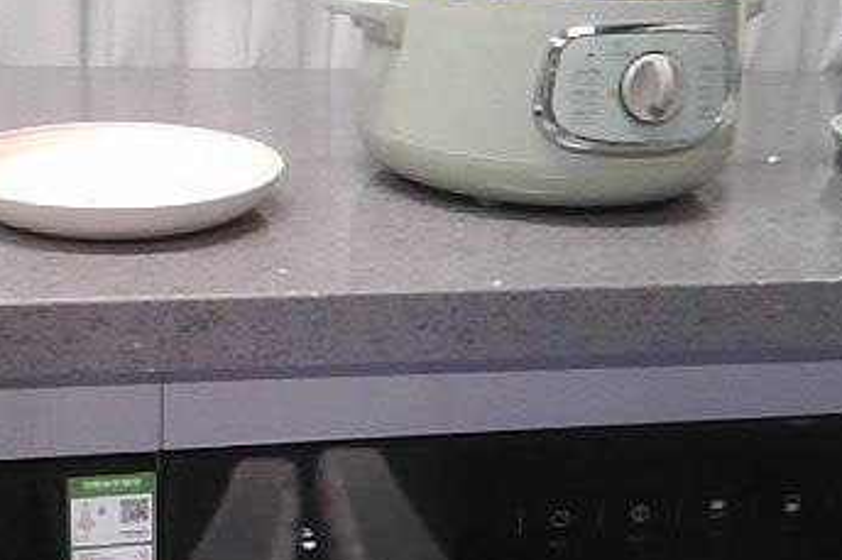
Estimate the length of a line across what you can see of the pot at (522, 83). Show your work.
Physical span ≈ 22.4 cm
Edges: (362, 82), (737, 85)
Span in the image = √((737 − 362)² + (85 − 82)²) = 375 px
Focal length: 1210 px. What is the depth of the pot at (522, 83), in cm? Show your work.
Distance from the camera = focal length × physical span ÷ span in the image = 1210 × 22.4 ÷ 375 = 72.3 cm
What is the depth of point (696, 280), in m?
0.631
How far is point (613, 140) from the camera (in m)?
0.683
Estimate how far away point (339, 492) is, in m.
0.106
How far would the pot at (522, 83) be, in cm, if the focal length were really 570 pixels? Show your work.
Distance from the camera = focal length × physical span ÷ span in the image = 570 × 22.4 ÷ 375 = 34.0 cm
